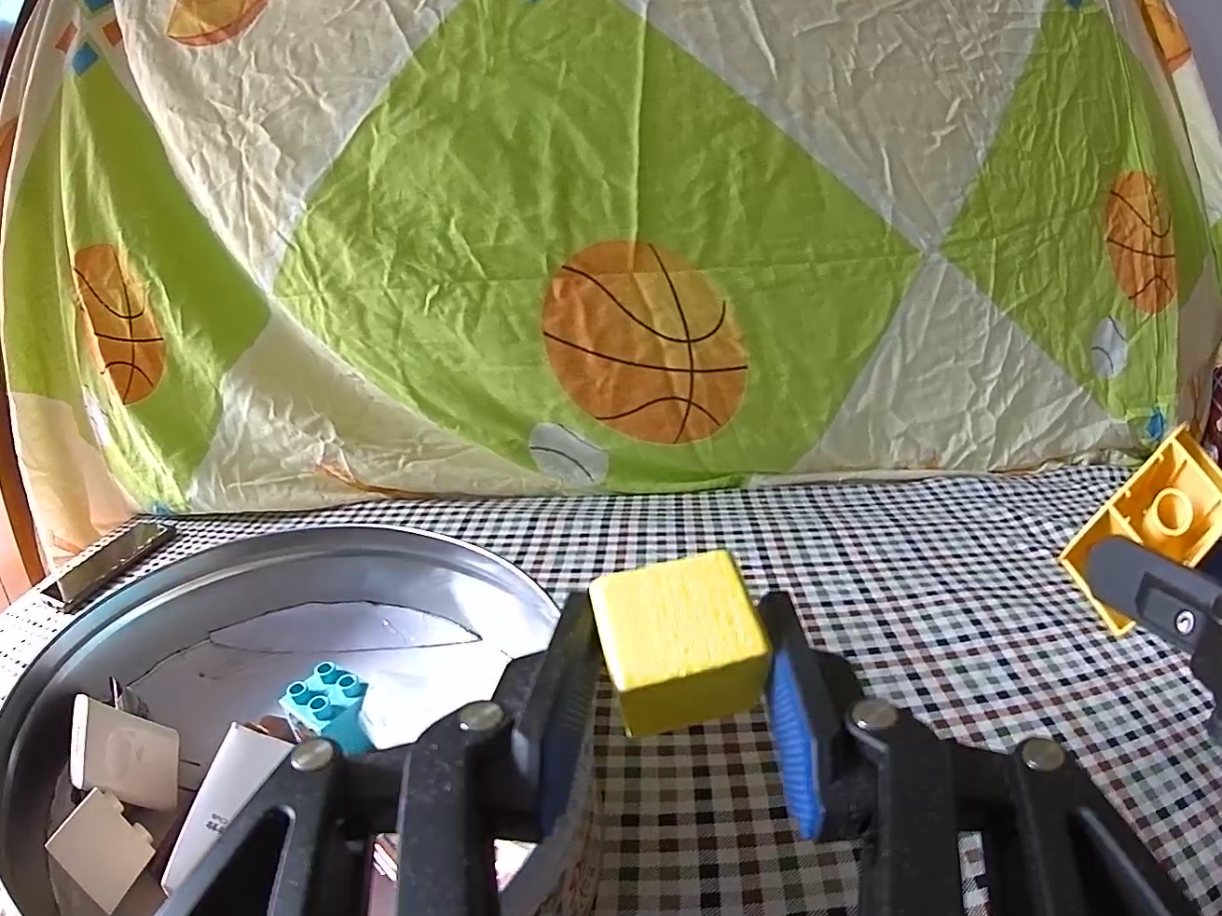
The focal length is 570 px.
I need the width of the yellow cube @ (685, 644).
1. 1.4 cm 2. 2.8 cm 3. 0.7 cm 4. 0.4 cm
2.
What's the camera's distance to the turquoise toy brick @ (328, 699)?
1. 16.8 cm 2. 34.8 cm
1.
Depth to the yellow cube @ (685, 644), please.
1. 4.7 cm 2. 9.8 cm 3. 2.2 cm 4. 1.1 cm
2.
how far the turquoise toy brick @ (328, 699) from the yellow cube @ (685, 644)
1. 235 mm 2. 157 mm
2.
